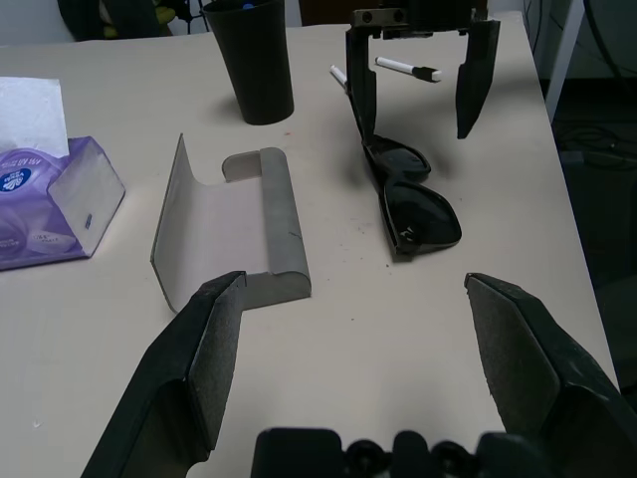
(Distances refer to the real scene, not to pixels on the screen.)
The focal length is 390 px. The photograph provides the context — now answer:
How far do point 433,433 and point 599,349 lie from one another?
0.300 ft

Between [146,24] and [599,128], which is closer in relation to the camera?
[146,24]

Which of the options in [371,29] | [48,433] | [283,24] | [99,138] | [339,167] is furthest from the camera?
[99,138]

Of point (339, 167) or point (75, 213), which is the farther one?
point (339, 167)

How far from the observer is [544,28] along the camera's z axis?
5.361 ft

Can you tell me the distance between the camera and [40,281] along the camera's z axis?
0.927 feet

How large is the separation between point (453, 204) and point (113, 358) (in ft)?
0.796

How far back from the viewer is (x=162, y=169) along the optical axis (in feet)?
1.257

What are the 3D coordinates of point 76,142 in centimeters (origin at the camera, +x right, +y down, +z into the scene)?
(-19.8, -7.9, 31.5)

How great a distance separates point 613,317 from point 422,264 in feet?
0.753

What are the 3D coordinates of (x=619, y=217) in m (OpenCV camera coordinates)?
(1.000, -0.071, 1.281)

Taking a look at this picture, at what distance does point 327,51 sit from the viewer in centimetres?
59.0

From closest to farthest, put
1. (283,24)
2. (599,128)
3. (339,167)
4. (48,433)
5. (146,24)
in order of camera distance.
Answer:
(48,433) → (339,167) → (283,24) → (146,24) → (599,128)

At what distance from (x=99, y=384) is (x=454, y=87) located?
1.405 ft

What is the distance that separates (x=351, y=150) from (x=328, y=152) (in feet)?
0.070

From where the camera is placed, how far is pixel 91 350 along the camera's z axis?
22.9cm

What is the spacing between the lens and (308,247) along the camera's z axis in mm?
269

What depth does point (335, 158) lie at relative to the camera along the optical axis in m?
0.351

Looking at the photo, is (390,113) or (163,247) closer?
(163,247)

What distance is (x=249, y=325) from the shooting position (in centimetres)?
22.8

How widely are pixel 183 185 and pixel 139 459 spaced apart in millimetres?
254

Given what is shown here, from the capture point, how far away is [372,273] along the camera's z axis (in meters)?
0.244

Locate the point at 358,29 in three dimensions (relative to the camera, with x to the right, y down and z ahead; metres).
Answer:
(0.026, -0.134, 0.248)
